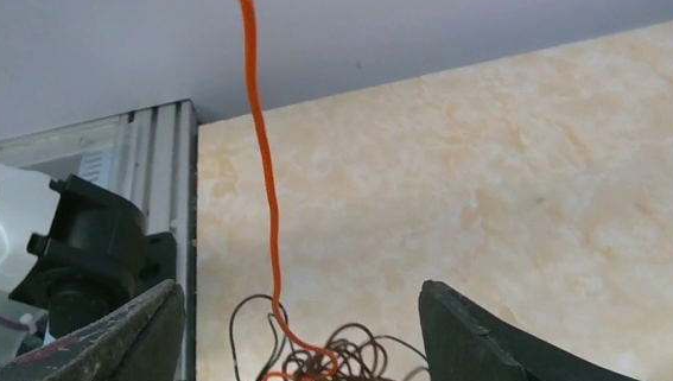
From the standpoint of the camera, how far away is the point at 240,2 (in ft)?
1.86

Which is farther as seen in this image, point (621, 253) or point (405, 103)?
point (405, 103)

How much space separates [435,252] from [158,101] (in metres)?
0.39

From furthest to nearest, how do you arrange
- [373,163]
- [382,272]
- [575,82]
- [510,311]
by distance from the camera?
[575,82], [373,163], [382,272], [510,311]

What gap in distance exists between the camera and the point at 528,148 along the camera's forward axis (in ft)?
1.66

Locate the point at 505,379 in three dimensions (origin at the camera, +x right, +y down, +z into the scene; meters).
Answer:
(0.028, 0.031, 0.084)

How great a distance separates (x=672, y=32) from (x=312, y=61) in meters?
0.41

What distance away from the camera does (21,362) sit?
8.4 cm

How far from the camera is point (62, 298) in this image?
307 mm

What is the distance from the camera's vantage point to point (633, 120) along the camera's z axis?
0.51 m

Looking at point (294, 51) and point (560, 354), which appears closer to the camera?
point (560, 354)

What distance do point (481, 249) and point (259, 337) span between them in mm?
199

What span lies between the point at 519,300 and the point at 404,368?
106 mm

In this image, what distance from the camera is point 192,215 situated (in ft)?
1.69

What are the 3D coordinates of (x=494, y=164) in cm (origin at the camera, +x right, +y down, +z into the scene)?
(15.0, -2.4, 49.9)

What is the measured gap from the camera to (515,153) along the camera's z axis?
19.85 inches

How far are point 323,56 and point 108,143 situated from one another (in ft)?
0.89

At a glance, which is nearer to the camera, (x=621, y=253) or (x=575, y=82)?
(x=621, y=253)

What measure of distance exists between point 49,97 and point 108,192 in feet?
1.09

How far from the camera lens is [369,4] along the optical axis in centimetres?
58.1

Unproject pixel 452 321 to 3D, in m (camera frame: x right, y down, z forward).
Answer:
(0.026, 0.030, 0.115)

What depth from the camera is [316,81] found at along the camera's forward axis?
2.096 ft

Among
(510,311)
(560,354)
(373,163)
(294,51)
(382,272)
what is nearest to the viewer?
(560,354)
